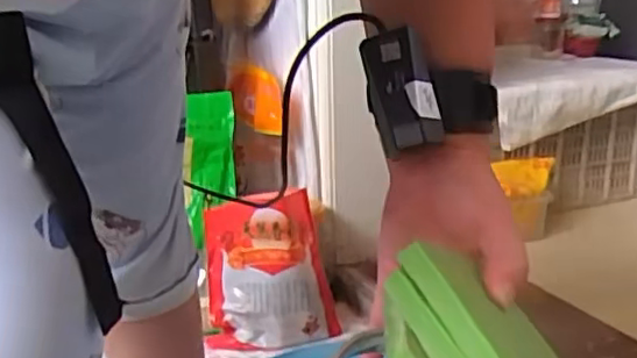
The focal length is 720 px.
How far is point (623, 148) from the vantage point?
1.804 meters

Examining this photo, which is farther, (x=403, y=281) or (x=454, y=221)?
(x=454, y=221)

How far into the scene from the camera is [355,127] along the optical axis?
1380mm

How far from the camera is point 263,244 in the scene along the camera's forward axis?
45.96 inches

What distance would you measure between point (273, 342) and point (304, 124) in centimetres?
42.4

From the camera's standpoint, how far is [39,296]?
1.301 ft

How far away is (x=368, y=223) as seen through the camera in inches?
55.17

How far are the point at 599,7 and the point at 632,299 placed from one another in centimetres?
84.0

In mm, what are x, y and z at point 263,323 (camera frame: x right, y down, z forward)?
(-91, 242, 1204)

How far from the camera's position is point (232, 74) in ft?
5.233

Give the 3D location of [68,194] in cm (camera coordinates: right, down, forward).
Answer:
(-15.0, 0.9, 43.3)

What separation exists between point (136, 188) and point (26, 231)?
286 mm

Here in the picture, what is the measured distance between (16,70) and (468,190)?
26.8cm

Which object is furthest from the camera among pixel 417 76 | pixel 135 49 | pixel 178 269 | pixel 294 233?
pixel 294 233

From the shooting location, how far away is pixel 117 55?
1.858ft

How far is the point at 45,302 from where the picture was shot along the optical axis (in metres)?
0.400

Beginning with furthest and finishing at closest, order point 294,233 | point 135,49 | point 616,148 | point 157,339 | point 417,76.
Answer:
point 616,148 → point 294,233 → point 157,339 → point 135,49 → point 417,76

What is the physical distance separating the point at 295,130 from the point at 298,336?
435 mm

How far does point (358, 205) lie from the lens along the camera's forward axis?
1.397 m

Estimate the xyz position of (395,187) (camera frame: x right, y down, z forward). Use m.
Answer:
(0.046, 0.005, 0.429)

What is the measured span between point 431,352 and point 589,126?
5.222ft

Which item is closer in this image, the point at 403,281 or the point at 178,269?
the point at 403,281
